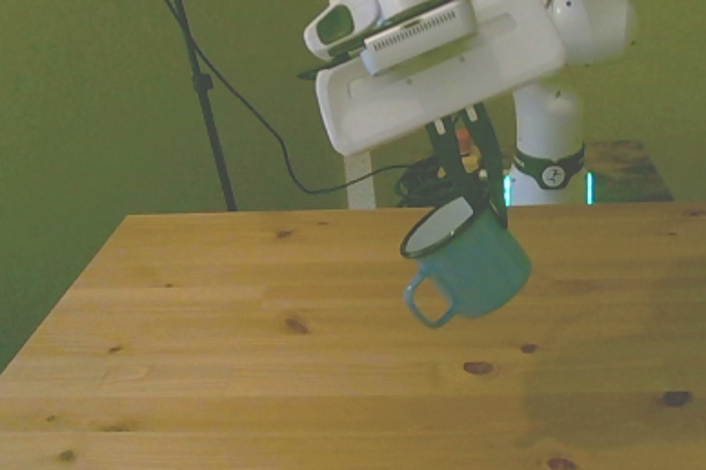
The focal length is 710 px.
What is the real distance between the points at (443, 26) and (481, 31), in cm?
3.0
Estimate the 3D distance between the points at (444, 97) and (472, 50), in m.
0.042
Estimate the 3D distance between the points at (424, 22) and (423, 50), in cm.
2.4
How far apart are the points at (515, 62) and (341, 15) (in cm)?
13.9
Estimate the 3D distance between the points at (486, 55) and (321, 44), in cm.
12.9
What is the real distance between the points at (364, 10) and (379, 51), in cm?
3.4
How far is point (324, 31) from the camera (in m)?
0.547
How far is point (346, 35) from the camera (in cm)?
54.5
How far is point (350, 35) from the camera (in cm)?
54.4
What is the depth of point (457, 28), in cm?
55.1
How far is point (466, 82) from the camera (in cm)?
55.4
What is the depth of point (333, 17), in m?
0.544
